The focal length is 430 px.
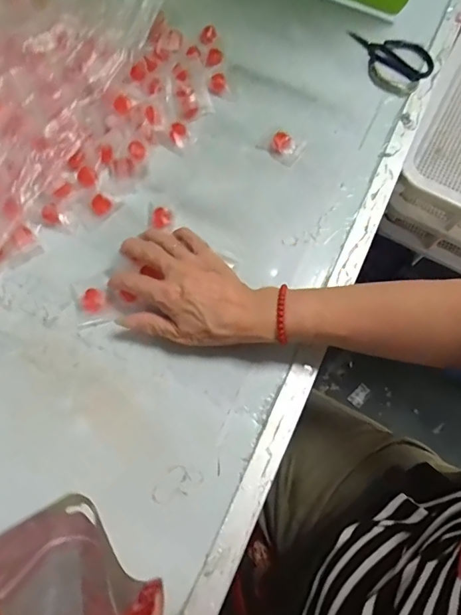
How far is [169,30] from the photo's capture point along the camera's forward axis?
1.727 ft

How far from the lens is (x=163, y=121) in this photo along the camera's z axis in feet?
1.569

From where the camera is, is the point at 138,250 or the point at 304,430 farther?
the point at 304,430

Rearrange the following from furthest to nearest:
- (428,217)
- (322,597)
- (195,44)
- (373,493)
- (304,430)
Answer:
(428,217)
(195,44)
(304,430)
(373,493)
(322,597)

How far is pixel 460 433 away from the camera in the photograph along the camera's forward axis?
1.065 metres

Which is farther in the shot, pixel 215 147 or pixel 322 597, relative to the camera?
pixel 215 147

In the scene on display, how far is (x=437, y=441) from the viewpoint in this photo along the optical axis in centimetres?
108.2

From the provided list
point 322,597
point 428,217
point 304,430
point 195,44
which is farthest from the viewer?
point 428,217

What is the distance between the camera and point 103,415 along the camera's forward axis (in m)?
0.393

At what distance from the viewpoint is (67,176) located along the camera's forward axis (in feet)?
1.497

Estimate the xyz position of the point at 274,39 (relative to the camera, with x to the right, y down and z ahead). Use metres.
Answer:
(0.058, -0.350, 0.564)

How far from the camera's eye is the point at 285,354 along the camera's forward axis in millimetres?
409

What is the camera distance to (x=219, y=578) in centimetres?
35.1

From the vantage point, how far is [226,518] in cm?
36.5

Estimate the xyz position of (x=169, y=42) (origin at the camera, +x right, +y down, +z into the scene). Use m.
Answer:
(-0.075, -0.322, 0.525)

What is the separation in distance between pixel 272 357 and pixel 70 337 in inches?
7.65

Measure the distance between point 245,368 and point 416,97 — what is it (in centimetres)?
40.7

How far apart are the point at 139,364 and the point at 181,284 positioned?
0.090m

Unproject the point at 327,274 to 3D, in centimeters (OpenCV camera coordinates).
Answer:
(10.1, -3.4, 44.6)

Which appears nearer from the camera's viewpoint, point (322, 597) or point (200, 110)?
point (322, 597)

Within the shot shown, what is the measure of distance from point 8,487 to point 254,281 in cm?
28.4

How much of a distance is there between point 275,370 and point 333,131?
29.7 centimetres

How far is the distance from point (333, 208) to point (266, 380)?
0.672 ft
